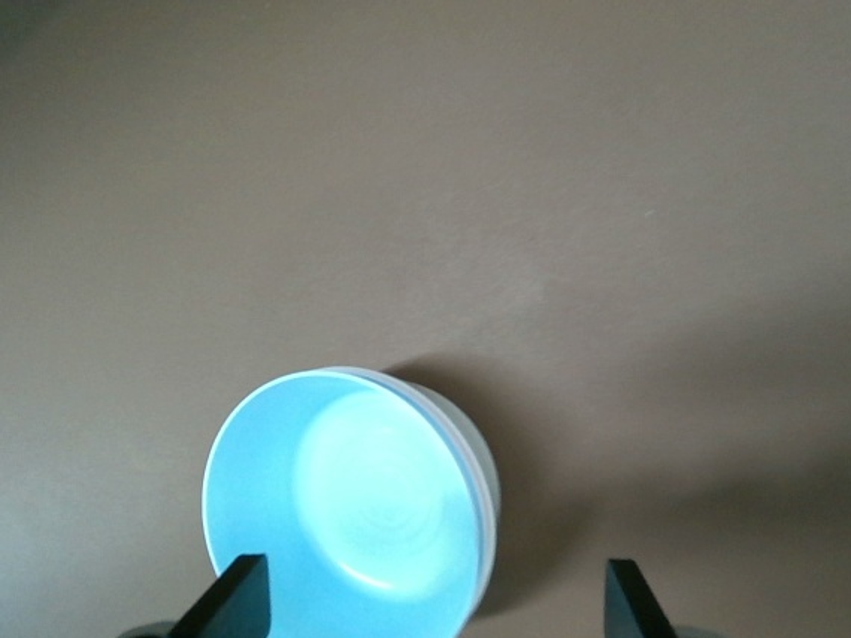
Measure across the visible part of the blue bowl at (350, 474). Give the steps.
Real span ≈ 11.8 cm
Opposite edges: (203, 512), (494, 540)
Span in pixels = √((494 - 203)² + (540 - 512)²) = 292 px
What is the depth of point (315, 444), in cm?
26.2
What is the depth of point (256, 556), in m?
0.146
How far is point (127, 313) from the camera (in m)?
0.322
